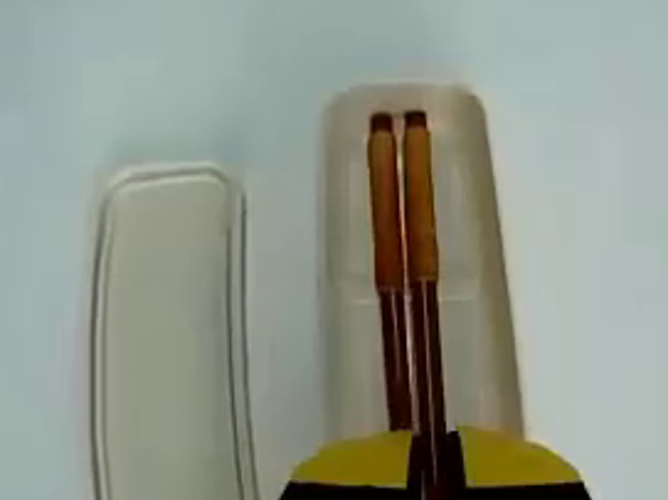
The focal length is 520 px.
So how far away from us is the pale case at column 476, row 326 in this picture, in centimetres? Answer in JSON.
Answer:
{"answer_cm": 14.9}
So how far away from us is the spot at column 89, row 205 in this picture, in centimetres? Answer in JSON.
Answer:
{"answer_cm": 18.2}
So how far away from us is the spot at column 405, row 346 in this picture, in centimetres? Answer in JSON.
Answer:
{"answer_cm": 14.0}
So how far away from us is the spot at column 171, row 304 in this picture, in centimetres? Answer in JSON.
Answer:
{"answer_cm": 16.6}
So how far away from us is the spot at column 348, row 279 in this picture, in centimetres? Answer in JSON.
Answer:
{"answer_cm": 16.2}
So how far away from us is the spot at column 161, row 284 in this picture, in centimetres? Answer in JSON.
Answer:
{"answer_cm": 16.9}
